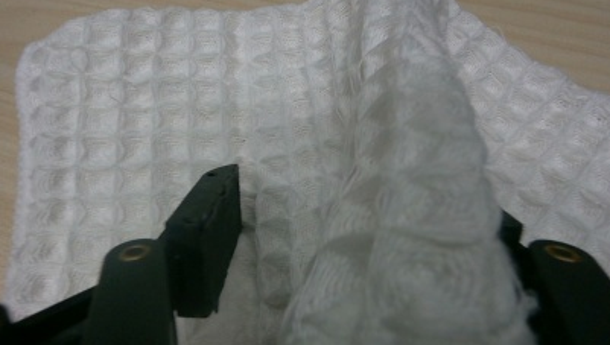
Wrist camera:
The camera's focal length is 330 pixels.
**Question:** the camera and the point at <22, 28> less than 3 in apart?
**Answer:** no

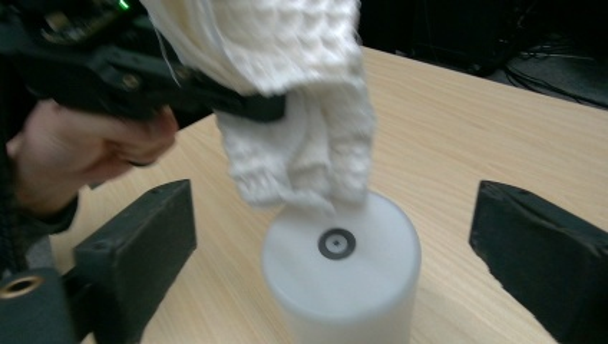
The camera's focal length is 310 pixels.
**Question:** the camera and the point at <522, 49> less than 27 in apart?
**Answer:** no

